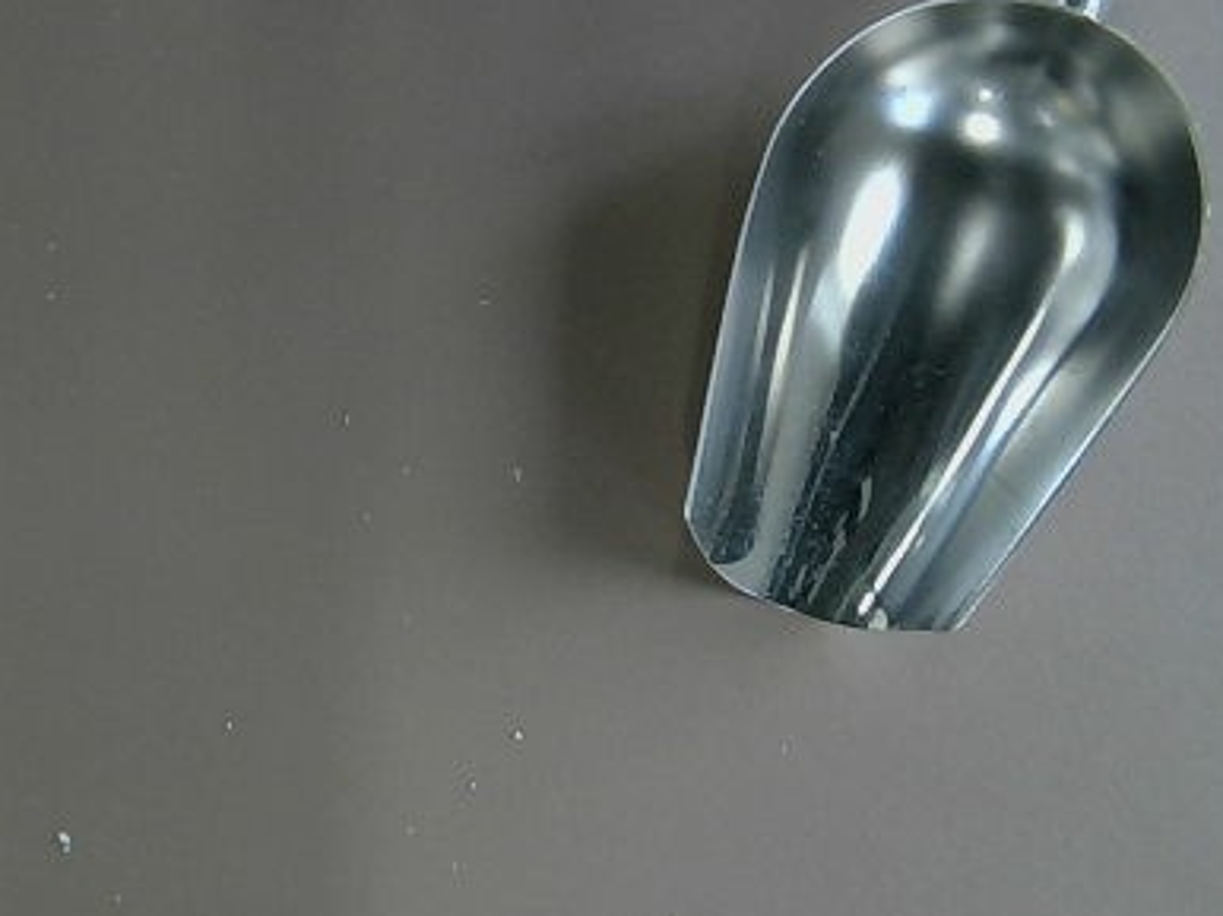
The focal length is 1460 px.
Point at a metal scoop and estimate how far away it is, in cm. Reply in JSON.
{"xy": [977, 210], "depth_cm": 33.8}
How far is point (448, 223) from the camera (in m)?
0.355
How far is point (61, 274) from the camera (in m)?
0.355
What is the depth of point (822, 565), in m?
0.349
